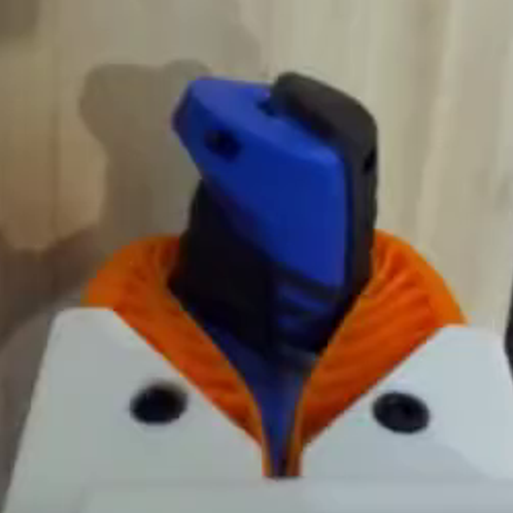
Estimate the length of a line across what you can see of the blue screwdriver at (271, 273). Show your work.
Actual span ≈ 4.4 cm
Edge pixels: (172, 271), (369, 276)
Span in pixels = √((369 − 172)² + (276 − 271)²) = 197 px
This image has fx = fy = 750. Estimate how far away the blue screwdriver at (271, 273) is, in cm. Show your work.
Depth = focal length × actual span / span in pixels = 750 × 4.4 / 197 = 16.8 cm
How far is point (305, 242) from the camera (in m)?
0.158
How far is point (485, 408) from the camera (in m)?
0.123
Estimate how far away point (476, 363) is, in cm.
13.2
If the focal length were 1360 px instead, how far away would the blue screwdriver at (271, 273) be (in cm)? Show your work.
Depth = focal length × actual span / span in pixels = 1360 × 4.4 / 197 = 30.4 cm
